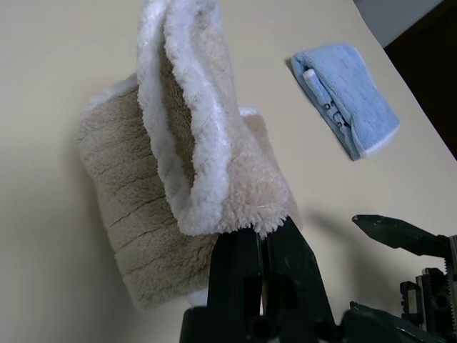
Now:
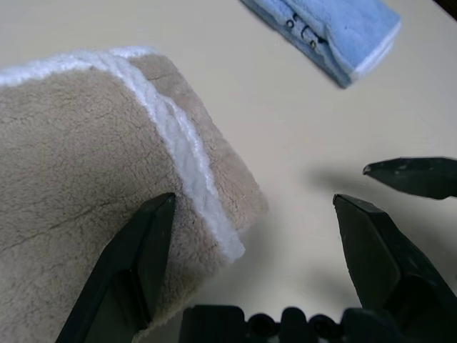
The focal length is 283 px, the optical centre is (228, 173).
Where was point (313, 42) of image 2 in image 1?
[340, 123]
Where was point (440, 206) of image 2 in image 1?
[402, 261]
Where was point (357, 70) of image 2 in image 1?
[366, 151]
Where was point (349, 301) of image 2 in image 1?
[333, 306]
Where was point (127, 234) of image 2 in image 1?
on the gripper
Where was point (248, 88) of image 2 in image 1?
[292, 144]
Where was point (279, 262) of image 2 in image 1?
hidden
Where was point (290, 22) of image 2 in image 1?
[327, 105]
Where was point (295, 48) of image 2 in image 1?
[325, 122]
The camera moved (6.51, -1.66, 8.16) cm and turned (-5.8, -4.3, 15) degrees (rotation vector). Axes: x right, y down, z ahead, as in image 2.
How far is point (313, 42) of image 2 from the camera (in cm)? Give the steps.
In image 1: (340, 123)
Lens distortion: small
Corrected for the turn = (340, 123) rotated by (5.8, 4.3, -15) degrees = (347, 59)
Disparity in x = 347 - 313 = 34 px
Pixels from centre = 347 - 228 = 119 px
Depth = (focal length * move right - pixels from centre * move ahead) / disparity = (283 * 6.51 - 119 * 8.16) / 34 = (1842.33 - 971.04) / 34 = 871.29 / 34 = 25.6 cm
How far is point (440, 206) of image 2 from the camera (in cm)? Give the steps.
In image 1: (402, 261)
Lens distortion: small
Corrected for the turn = (402, 261) rotated by (5.8, 4.3, -15) degrees = (443, 183)
Disparity in y = 183 - 206 = -23 px
Pixels from centre = 183 - 173 = 10 px
Depth = (focal length * move down - pixels from centre * move ahead) / disparity = (283 * (-1.66) - 10 * 8.16) / (-23) = (-469.78 - 81.6) / (-23) = -551.38 / (-23) = 24.0 cm
